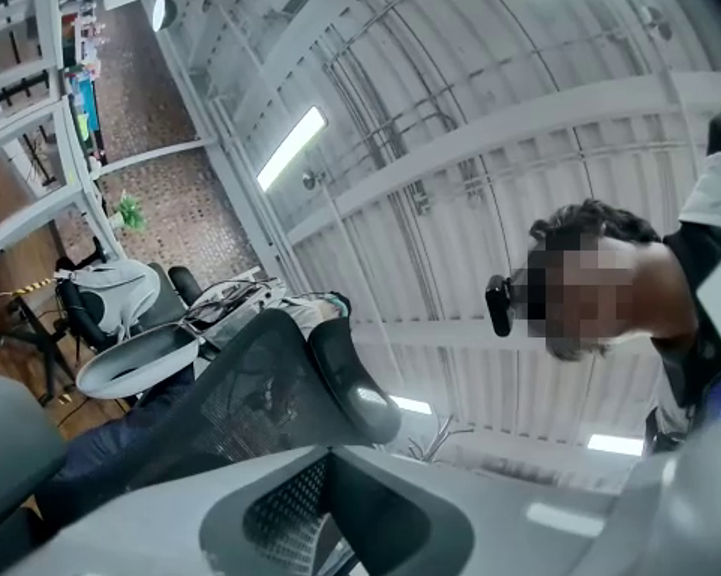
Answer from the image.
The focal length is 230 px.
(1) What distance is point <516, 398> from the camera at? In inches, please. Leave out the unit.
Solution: 84.8
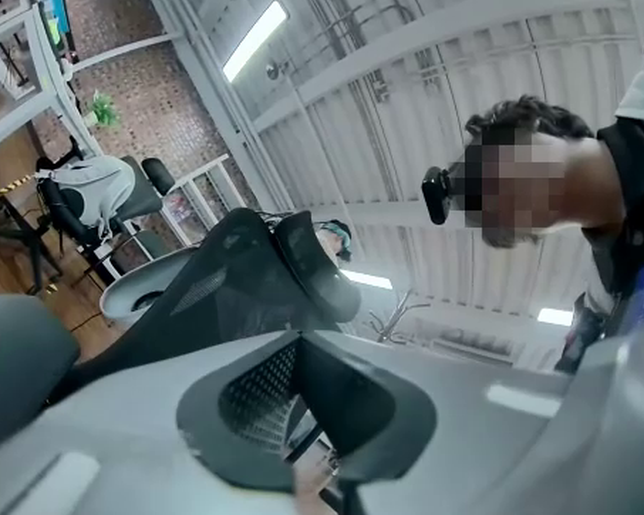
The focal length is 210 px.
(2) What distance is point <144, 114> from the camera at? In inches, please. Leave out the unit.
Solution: 70.6
